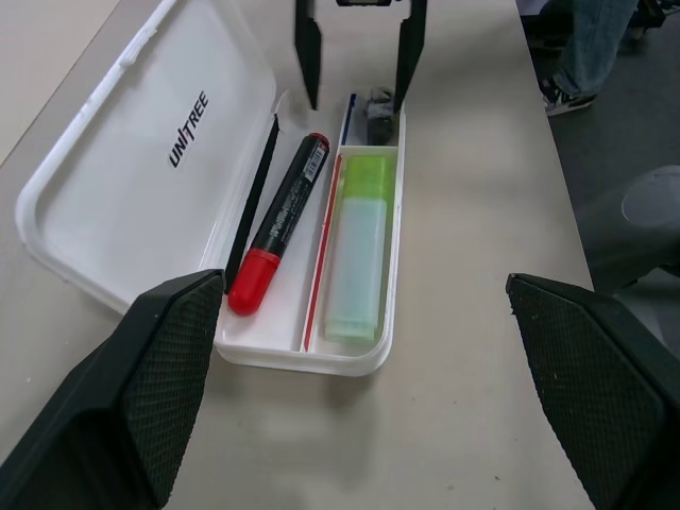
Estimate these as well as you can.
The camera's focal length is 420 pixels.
Say the depth of the red marker at pixel (278,222). Use centimetres. Leave out the unit. Answer: 22.3
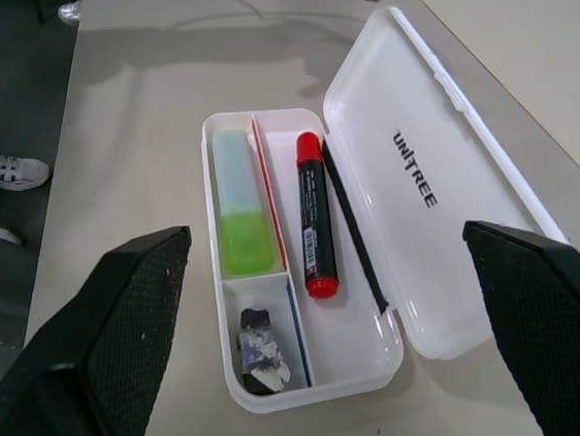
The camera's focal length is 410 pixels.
Say the depth of the pencil case at pixel (426,175). Use centimetres. Leave out the unit. Answer: 21.0
